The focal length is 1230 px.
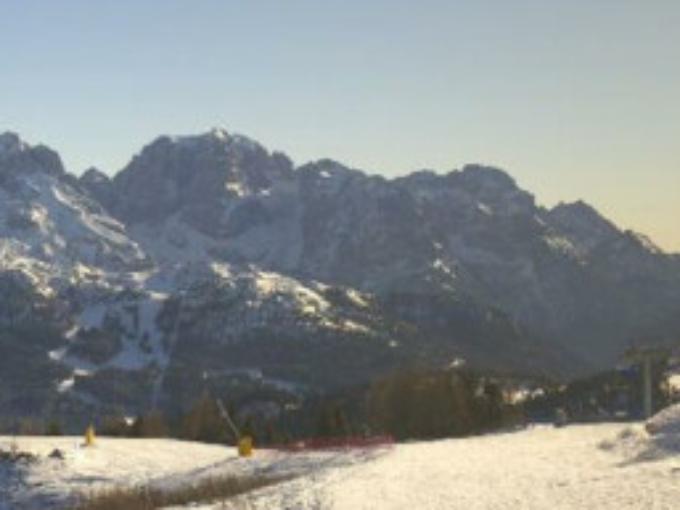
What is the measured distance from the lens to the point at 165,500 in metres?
52.3

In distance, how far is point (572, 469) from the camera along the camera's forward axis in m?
50.7

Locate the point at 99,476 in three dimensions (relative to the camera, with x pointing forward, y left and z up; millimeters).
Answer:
(65417, 12581, -11686)

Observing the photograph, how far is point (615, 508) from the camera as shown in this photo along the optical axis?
37.3 m

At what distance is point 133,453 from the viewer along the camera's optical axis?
239ft

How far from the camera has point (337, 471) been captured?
5552 centimetres

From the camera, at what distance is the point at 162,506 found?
49.8 meters

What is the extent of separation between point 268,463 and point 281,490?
14.8 meters

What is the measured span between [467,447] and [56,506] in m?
21.3

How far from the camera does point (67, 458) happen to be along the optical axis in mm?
69556

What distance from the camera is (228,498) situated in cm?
4999

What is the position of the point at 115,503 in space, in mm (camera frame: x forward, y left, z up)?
(50772, 9123, -10156)

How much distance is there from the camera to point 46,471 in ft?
217

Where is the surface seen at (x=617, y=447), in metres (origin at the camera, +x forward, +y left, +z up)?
(57.05, -13.07, -9.06)
